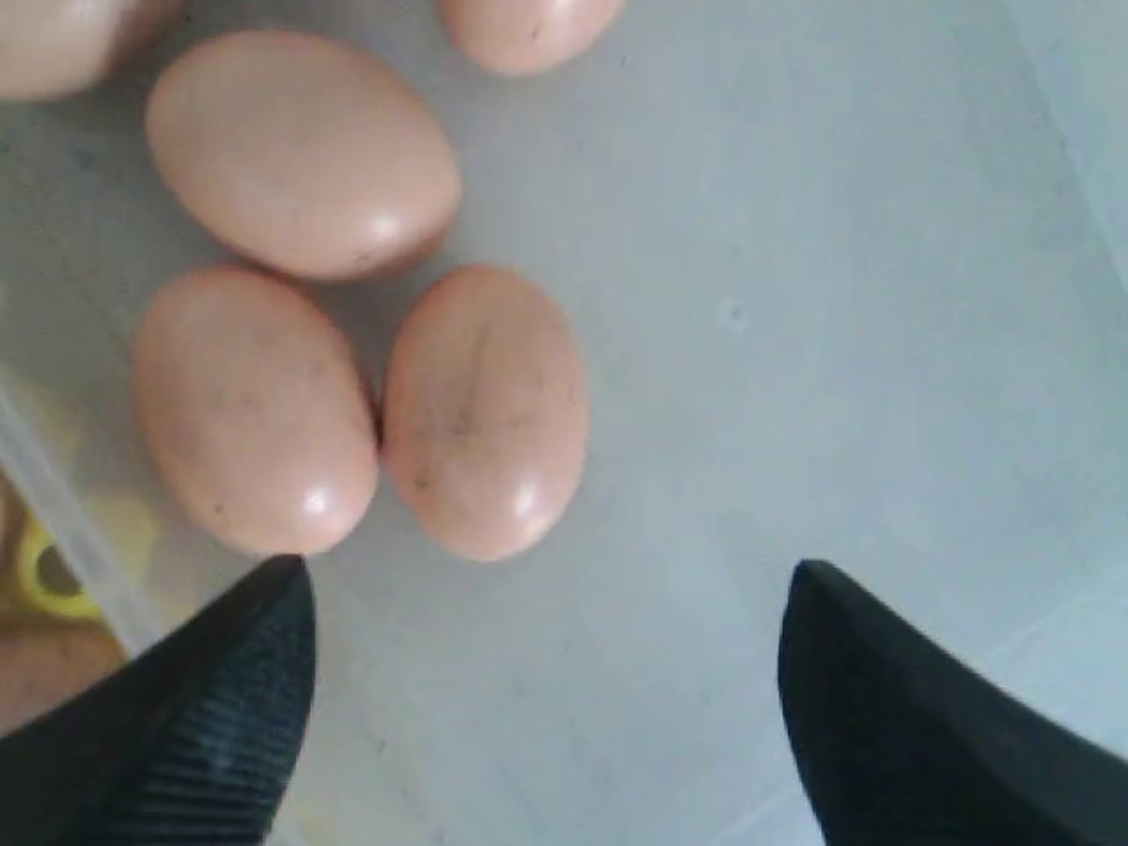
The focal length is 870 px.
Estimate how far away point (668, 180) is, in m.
0.204
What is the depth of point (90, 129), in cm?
18.0
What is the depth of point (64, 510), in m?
0.143
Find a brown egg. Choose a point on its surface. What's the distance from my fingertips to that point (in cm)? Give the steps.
Where the fingertips would meet: at (557, 617), depth ~ 12.0 cm
Brown egg: at (291, 141), depth ~ 14.9 cm
Forward = object depth - fingertip depth = 14.9 - 12.0 = 2.9 cm
Right of the fingertips ~ -4.6 cm
Down from the fingertips ~ -7.4 cm
Total distance = sqrt(forward**2 + right**2 + down**2) = sqrt(2.9**2 + (-4.6)**2 + (-7.4)**2) = 9.2 cm
